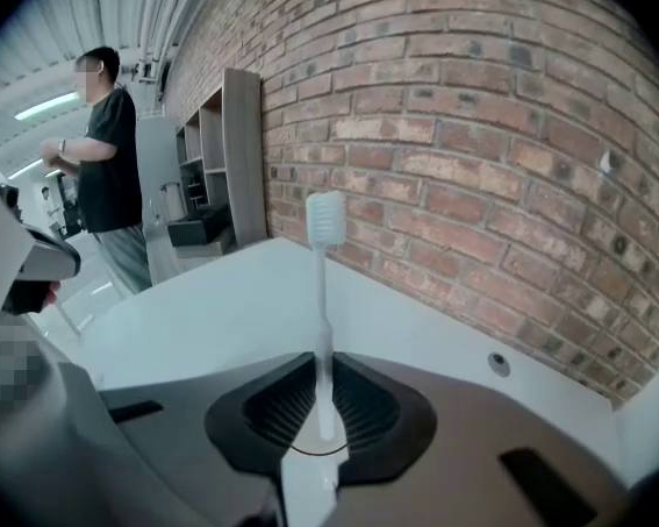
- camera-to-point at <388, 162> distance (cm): 32
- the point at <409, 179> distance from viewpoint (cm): 31
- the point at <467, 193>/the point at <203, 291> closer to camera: point at <467, 193>
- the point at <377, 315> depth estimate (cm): 35
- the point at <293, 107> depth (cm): 40
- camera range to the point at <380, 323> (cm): 33
